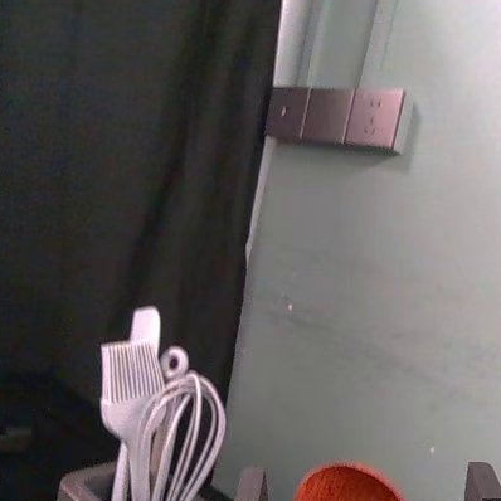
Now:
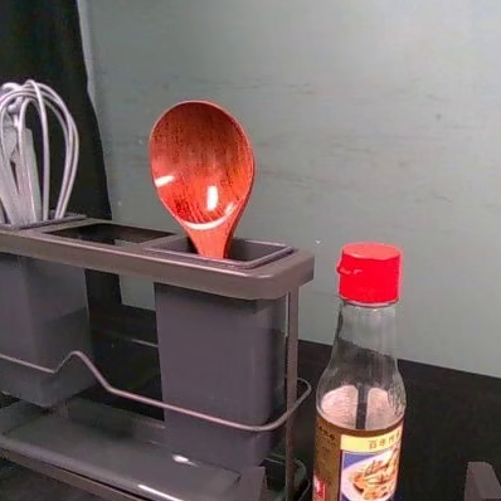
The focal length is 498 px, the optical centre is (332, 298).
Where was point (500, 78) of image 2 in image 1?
out of view
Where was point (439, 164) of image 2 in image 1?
out of view
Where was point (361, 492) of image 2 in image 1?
out of view
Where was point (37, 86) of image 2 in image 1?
[199, 385]
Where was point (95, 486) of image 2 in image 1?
out of view
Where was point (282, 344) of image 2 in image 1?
out of view
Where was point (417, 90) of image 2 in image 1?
out of view
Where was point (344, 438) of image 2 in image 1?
out of view
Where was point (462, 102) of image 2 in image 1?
out of view
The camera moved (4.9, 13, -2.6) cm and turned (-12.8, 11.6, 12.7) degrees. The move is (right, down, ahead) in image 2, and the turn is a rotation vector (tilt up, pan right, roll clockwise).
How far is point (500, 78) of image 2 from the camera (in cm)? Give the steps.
Match in image 1: out of view, so can't triangulate
Depth ~ 67.8 cm
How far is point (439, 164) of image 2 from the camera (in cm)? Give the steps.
Match in image 1: out of view, so can't triangulate
Depth ~ 73.8 cm
